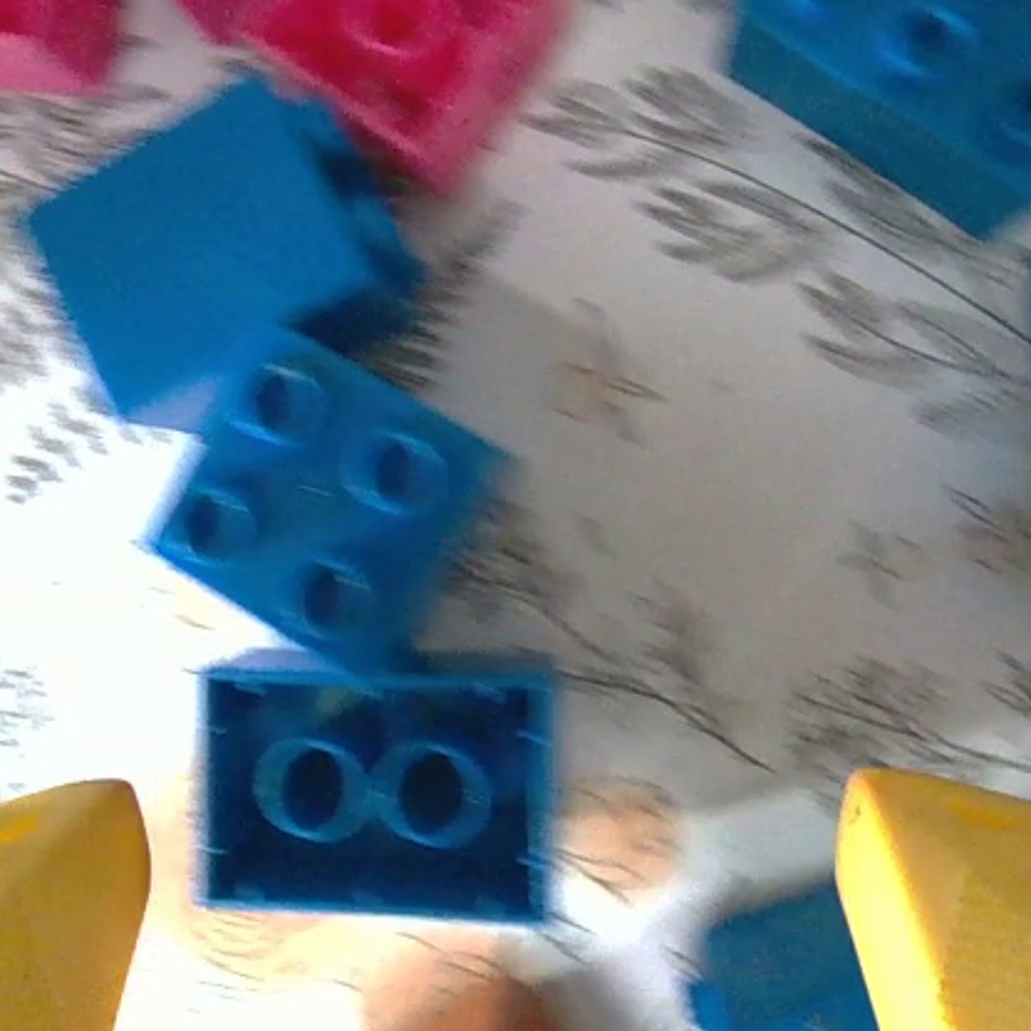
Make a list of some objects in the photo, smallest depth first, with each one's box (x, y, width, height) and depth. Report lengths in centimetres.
blue toy brick: [154, 330, 352, 344]; 11.1 cm
blue toy brick: [27, 77, 397, 354]; 12.2 cm
blue toy brick: [201, 657, 352, 267]; 12.9 cm

